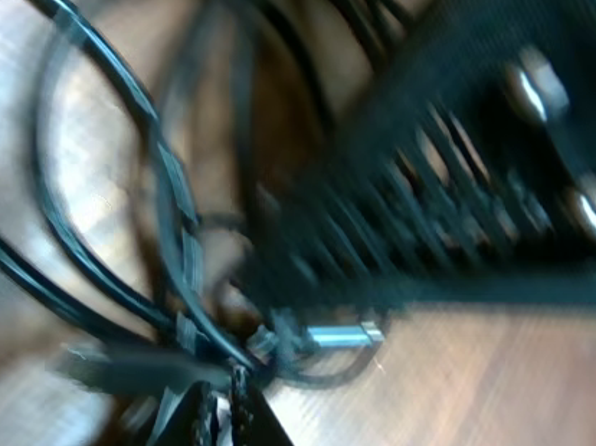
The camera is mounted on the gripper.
How far would my fingertips travel in a straight line to get to the silver plug at (x=346, y=334), in inches? No need to be exact. Answer in JSON. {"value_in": 3}
